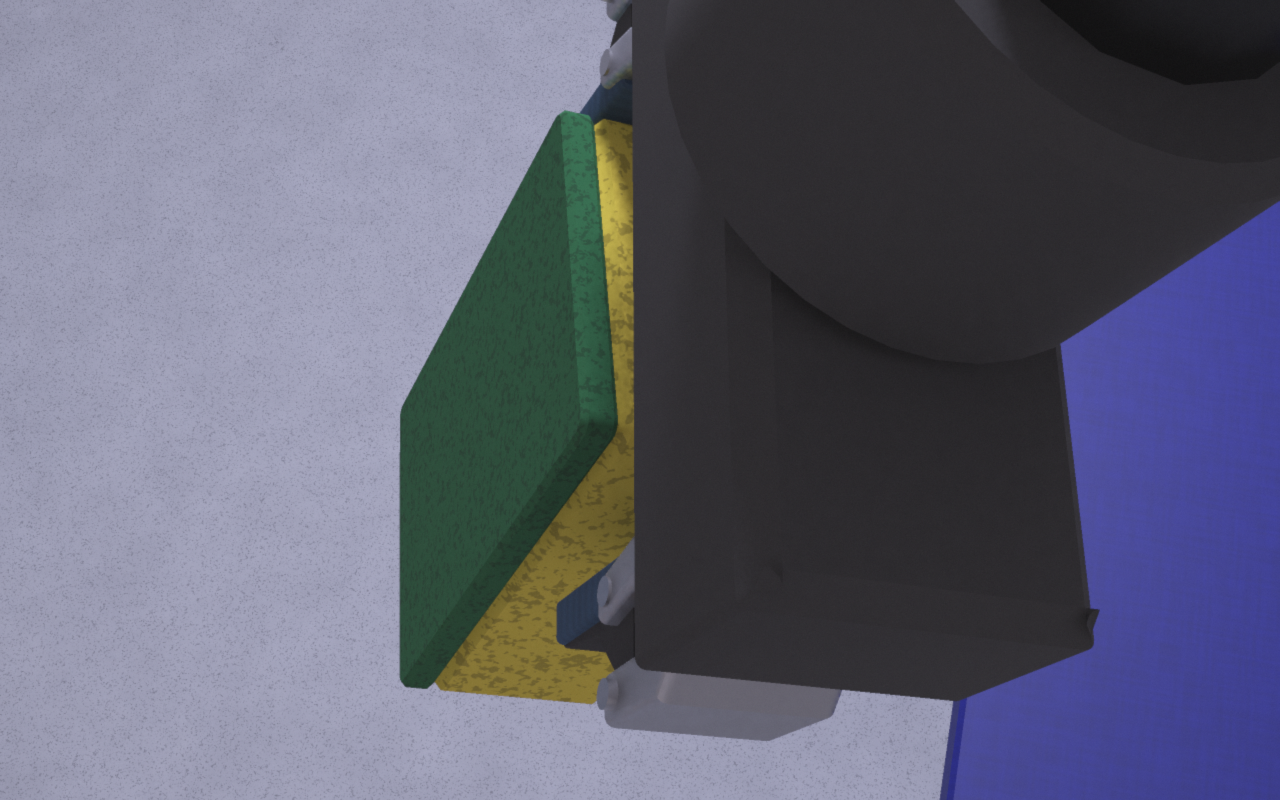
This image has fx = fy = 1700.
Query: please estimate depth for point (1025, 300)
Result: approximately 185mm
Query: What's the distance from my viewpoint to point (581, 189)?
Result: approximately 274mm
Query: Does point (737, 682) fall at a range of less than 400mm from the camera?
Result: yes
Query: I want to know how far point (385, 361) is from the camera.
Result: approximately 1557mm
